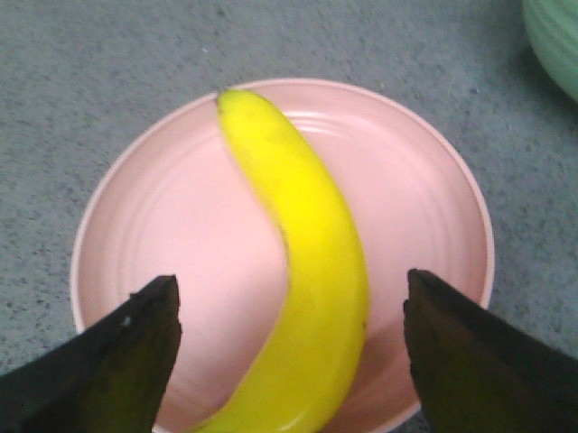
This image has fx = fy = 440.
### Which way is the bowl at x=555, y=37 from the hand, and how far along each of the hand's axes in inches?
5.3 inches right, 2.7 inches up and 5.5 inches forward, relative to the hand.

### left/right distance from the fingertips to the banana at x=312, y=262
Use inches.
Approximately 0.4 inches right.

### how far is the plate at x=172, y=226 away from the gripper tips
Use inches.
Distance is 5.7 inches.

